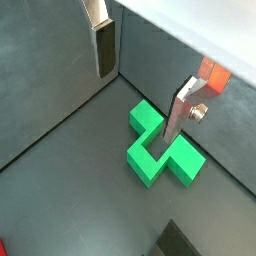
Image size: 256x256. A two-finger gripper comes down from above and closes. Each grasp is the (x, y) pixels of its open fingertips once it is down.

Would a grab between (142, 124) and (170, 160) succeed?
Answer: No

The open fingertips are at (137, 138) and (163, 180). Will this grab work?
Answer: Yes

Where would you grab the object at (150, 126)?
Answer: [[167, 146], [195, 187]]

